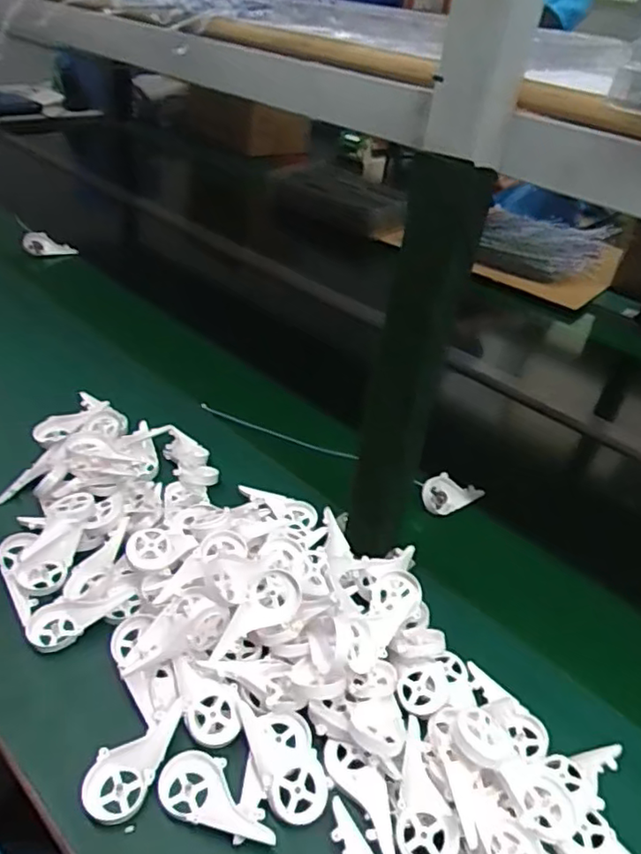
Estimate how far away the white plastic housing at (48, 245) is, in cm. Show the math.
Edges: (21, 246), (77, 251)
Physical span ≈ 10.7 cm
Span in the image = √((77 - 21)² + (251 - 246)²) = 56 px
Focal length ≈ 600 px
Distance from the camera = focal length · physical span / span in the image = 600 · 10.7 / 56 = 114.6 cm
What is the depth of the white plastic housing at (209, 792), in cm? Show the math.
Edges: (157, 793), (274, 832)
Physical span ≈ 9.0 cm
Span in the image = √((274 - 157)² + (832 - 793)²) = 123 px
Distance from the camera = focal length · physical span / span in the image = 600 · 9.0 / 123 = 43.9 cm
